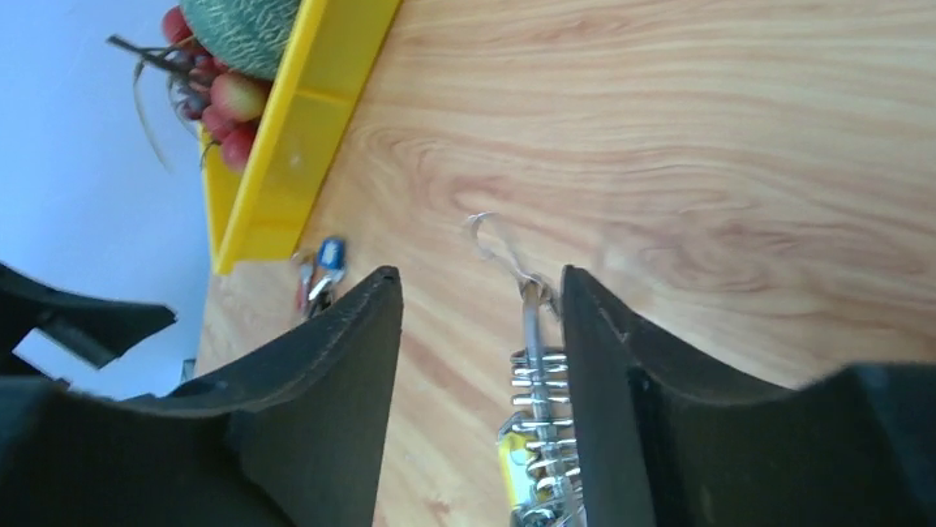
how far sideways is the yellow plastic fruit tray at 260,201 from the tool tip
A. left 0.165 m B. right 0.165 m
A
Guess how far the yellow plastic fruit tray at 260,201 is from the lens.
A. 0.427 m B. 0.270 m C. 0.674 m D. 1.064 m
A
